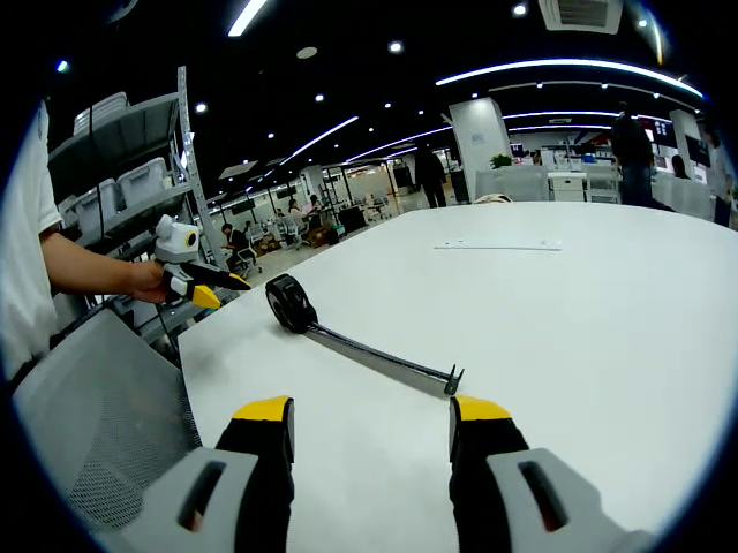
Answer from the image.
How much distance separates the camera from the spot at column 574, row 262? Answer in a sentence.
The spot at column 574, row 262 sits 12.4 in from the camera.
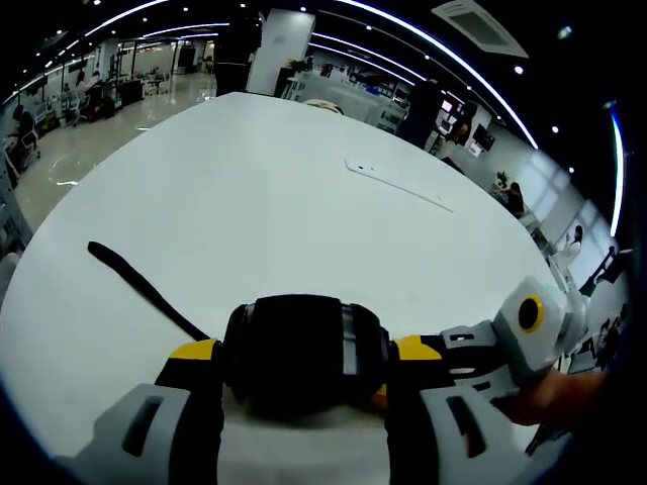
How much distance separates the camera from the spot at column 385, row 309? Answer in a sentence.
The spot at column 385, row 309 sits 7.7 in from the camera.
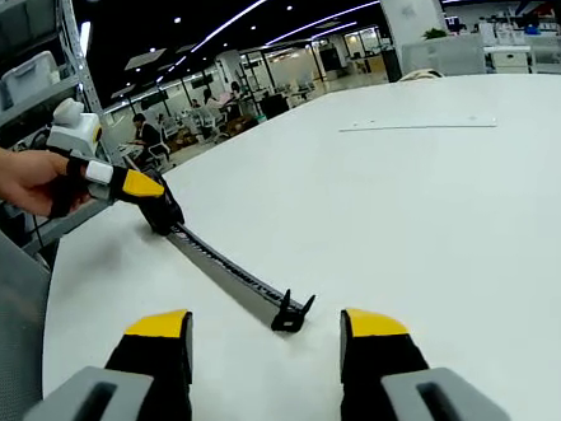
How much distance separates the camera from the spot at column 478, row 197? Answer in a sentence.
The spot at column 478, row 197 sits 7.4 in from the camera.
